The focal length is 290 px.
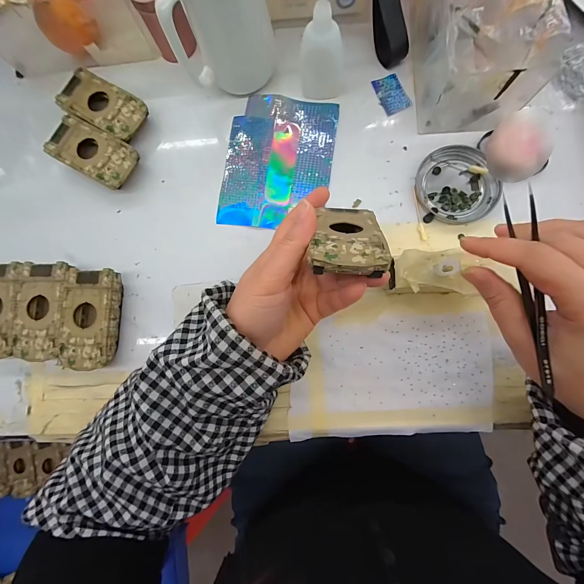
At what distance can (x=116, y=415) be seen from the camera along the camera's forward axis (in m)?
0.238

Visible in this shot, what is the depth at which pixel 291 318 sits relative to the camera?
0.716 ft

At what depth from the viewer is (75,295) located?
283 millimetres

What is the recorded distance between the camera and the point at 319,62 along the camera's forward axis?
0.917 feet

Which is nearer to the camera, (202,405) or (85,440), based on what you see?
(202,405)

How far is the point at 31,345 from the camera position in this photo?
28.1cm

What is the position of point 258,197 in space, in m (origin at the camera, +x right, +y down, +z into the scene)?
(-0.036, -0.100, 0.305)

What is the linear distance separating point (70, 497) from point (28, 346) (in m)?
0.153

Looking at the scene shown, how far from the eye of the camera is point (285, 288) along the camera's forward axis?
0.184 meters

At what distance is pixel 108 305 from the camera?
27.7 centimetres

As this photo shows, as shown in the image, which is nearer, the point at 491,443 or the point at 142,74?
the point at 142,74

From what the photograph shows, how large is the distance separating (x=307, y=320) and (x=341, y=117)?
0.233m

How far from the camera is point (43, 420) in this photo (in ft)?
0.961

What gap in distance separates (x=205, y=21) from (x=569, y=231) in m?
0.328

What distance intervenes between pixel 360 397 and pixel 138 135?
0.364 metres

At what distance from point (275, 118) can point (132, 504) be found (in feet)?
1.233

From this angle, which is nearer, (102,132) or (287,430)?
(287,430)

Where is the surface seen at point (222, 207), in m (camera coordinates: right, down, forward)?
(-0.074, -0.091, 0.305)

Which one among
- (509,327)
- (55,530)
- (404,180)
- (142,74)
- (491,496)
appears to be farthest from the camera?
(491,496)

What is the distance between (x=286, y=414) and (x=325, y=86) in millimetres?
337

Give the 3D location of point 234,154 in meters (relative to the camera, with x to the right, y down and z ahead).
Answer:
(-0.063, -0.150, 0.312)

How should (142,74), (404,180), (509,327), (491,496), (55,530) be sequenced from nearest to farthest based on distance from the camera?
(509,327) < (55,530) < (404,180) < (142,74) < (491,496)

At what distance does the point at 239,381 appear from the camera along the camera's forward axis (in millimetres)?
187
